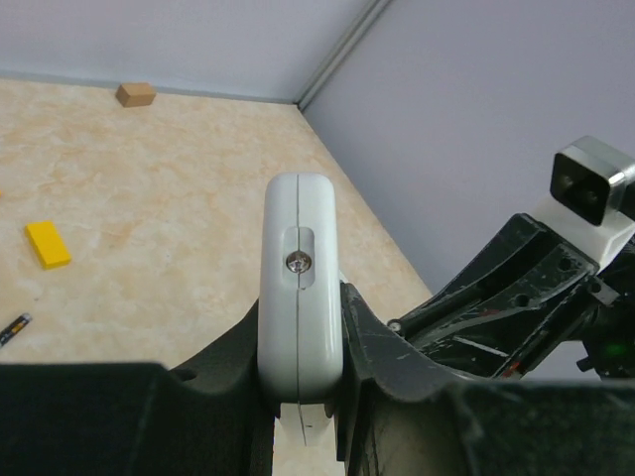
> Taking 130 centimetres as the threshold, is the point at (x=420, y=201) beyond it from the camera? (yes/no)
No
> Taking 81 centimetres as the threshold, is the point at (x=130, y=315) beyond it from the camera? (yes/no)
No
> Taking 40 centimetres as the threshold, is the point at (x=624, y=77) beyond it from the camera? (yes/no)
Yes
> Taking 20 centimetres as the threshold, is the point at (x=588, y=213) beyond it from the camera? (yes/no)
Yes
